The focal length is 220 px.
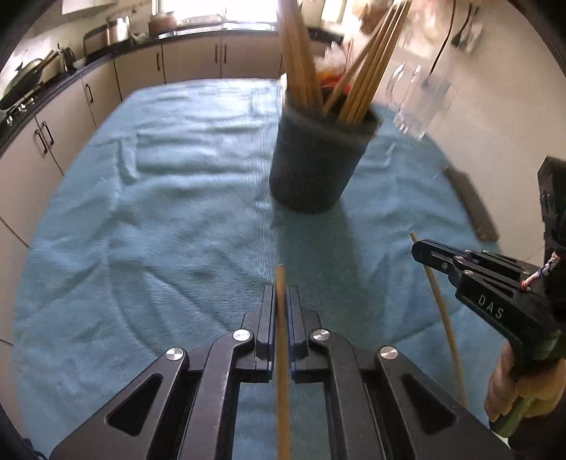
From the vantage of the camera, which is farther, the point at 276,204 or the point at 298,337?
the point at 276,204

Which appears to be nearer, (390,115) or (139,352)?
(139,352)

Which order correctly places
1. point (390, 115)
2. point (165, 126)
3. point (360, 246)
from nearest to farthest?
1. point (360, 246)
2. point (165, 126)
3. point (390, 115)

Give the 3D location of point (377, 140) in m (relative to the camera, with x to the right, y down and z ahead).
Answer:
(0.162, -0.160, 0.316)

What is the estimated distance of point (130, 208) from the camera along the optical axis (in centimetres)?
17.8

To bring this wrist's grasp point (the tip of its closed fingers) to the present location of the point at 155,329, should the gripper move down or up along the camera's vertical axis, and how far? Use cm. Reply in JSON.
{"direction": "down", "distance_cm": 3.4}

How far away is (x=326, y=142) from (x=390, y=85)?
0.373 m

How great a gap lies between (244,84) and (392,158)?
1.070 ft

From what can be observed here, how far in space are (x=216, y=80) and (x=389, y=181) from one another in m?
0.410

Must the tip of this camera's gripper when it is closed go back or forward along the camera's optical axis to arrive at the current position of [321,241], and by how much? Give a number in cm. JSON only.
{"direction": "forward", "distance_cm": 6.2}

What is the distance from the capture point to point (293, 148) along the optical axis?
0.154 metres

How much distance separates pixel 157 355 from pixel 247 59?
143.0 cm

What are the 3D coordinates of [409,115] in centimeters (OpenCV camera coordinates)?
(27.6, -25.8, 35.5)

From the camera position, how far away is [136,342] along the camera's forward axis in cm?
12.0

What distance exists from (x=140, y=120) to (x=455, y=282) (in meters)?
0.441

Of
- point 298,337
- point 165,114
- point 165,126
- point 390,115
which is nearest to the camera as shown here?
point 298,337

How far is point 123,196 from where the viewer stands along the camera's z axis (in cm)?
18.4

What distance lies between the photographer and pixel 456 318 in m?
0.166

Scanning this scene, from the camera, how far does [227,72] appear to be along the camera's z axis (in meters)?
1.033

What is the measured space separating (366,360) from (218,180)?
20.3cm

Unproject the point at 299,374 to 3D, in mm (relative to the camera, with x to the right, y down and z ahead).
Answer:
(6, 47, 63)

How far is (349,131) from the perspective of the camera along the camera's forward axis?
12.8 cm

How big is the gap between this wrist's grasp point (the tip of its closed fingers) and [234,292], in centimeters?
4.4

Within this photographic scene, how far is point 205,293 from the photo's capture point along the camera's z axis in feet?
0.498

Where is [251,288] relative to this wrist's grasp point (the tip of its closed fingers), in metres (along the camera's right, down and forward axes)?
(-0.022, 0.005, 0.030)

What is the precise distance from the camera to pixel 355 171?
258 mm

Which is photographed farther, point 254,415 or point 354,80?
point 354,80
